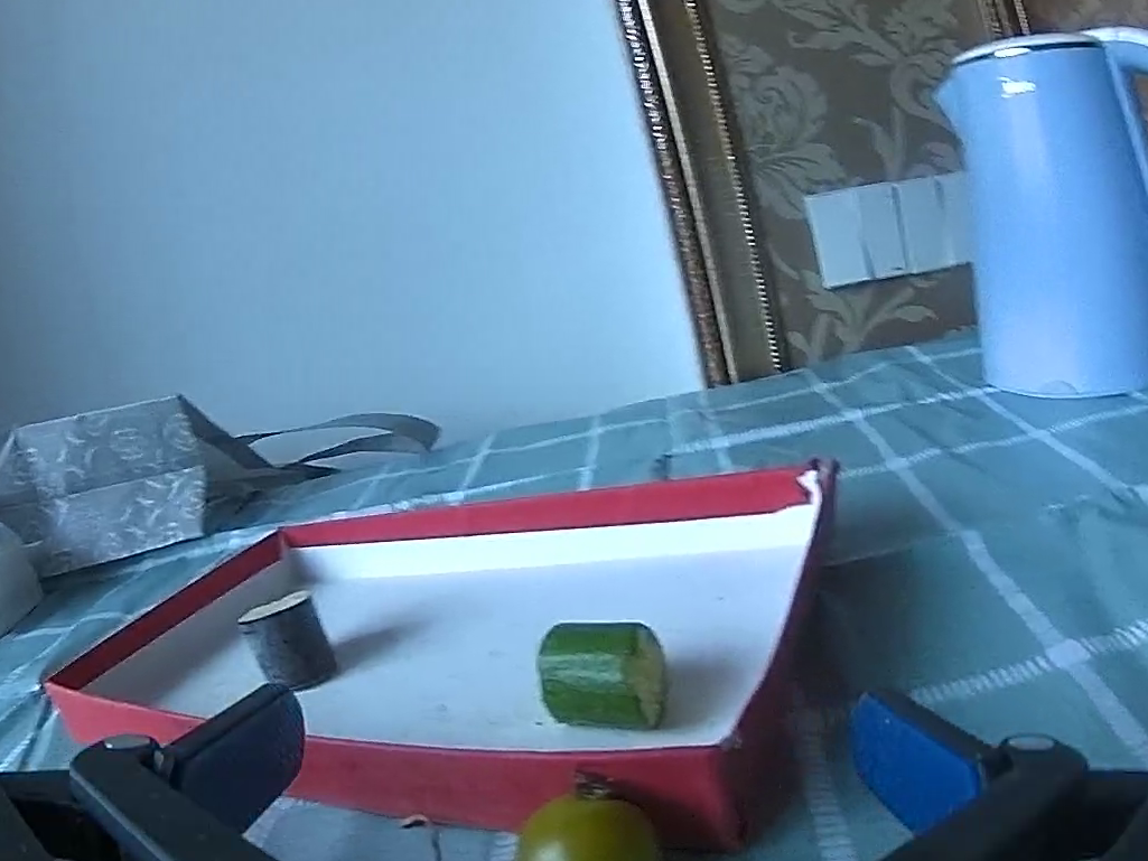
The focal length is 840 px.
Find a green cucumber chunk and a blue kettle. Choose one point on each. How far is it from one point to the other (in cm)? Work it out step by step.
Green cucumber chunk: at (597, 673), depth: about 25.0 cm
Blue kettle: at (1083, 279), depth: about 44.2 cm
Difference in the image plane: about 36.2 cm
Depth difference = 44.2 - 25.0 = 19.2 cm
Distance = sqrt(difference in the image plane^2 + depth difference^2) = sqrt(36.2^2 + 19.2^2) = 41.0 cm
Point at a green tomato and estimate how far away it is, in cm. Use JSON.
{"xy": [585, 860], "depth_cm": 17.1}
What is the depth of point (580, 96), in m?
0.76
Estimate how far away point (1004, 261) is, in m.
0.48
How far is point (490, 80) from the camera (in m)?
0.76
